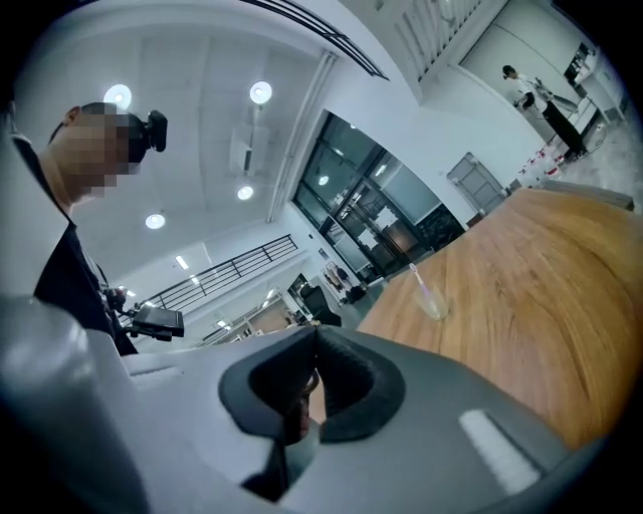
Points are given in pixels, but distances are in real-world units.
What's the as-the-crow-flies distance from the spot at pixel (330, 156) to the spot at pixel (411, 261)? A rough figure will do.

10 ft

Am I right that the spot at pixel (370, 316) is closer to the camera than the spot at pixel (411, 261), or not? Write 1 for yes and 0 for no.

1

Range to the spot at pixel (330, 156)? A rough figure will do.

11 ft

Find the real distance, not the image one, between the spot at pixel (327, 138) and the spot at pixel (216, 180). A rough figure will do.

10 ft

What distance is the spot at pixel (379, 198) from the camera at? A rough figure will do.

10 ft

What's the depth to the spot at pixel (196, 169)? A rough figure will do.

9 ft

Camera-to-spot at pixel (216, 180) range? A rough figure will do.

11 ft

In this picture, how far from the camera is the spot at pixel (327, 138)? A rough figure will do.

11 ft

